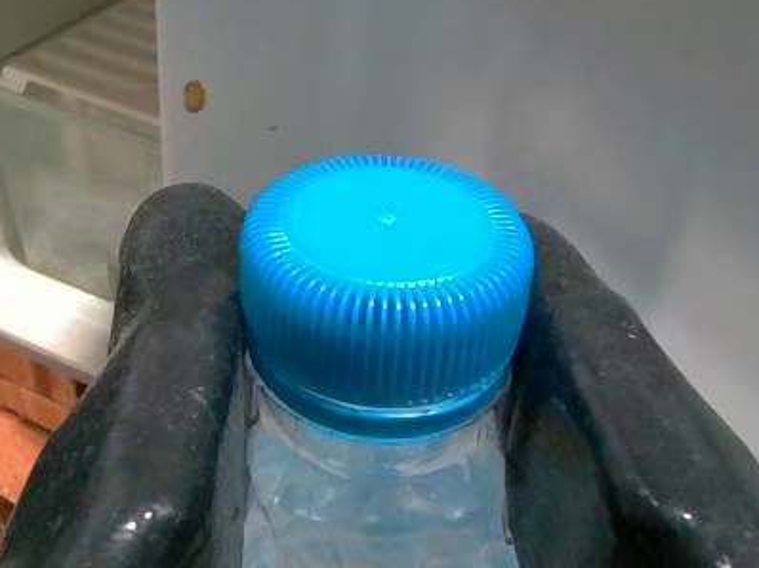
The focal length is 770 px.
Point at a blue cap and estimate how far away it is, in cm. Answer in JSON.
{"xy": [386, 275], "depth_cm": 6.6}
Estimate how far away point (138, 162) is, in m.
0.692
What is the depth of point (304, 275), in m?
0.067
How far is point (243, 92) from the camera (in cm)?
32.6
